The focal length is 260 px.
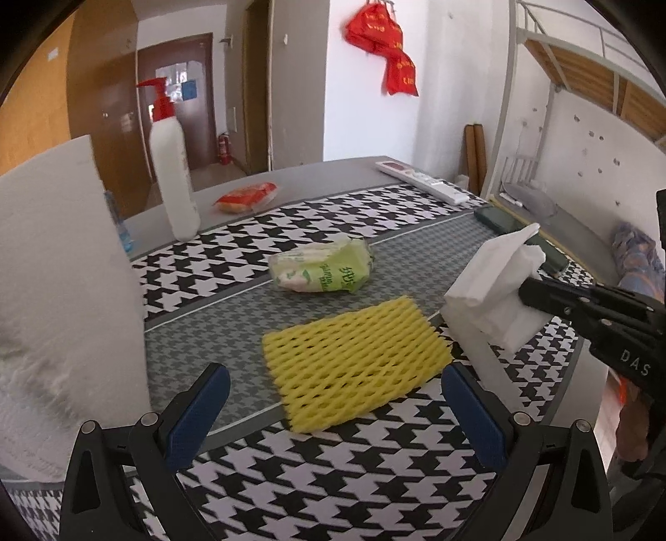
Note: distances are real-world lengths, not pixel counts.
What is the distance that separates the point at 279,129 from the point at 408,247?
1791 mm

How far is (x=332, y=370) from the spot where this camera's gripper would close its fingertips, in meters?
0.021

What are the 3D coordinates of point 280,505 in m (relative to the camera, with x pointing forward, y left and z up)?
(0.097, 0.029, -0.114)

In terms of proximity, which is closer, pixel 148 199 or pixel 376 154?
pixel 376 154

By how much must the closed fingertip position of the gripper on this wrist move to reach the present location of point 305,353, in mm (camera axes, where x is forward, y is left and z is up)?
(26, 18, -5)

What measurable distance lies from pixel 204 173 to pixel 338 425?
3508mm

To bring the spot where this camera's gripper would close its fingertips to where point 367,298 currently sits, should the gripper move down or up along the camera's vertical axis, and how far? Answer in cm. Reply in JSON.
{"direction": "up", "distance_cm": 2.7}

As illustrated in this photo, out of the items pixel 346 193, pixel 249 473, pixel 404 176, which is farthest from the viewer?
pixel 404 176

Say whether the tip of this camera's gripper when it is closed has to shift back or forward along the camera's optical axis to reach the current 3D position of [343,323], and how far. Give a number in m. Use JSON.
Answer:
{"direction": "forward", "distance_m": 0.042}

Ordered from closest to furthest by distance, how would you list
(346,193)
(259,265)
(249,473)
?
1. (249,473)
2. (259,265)
3. (346,193)

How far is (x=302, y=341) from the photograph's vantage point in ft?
0.532

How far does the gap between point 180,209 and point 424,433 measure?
309 mm

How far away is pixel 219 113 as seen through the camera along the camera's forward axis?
266.5cm

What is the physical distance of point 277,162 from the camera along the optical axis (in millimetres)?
1797

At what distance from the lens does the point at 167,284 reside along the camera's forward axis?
21.4cm

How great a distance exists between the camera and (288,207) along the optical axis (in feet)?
1.065

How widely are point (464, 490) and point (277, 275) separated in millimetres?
194

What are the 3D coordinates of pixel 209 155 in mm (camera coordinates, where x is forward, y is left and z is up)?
(2977, 1788, 1916)

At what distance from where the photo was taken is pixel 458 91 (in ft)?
4.485

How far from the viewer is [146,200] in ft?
7.186

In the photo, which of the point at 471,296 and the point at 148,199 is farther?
the point at 148,199

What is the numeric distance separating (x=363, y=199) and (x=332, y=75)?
3.688ft

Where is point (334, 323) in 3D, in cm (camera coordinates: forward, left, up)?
(17.3, 0.1, -2.3)

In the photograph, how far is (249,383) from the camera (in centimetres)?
15.2

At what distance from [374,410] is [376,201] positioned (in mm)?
292

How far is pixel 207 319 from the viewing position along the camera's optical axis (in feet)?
0.613
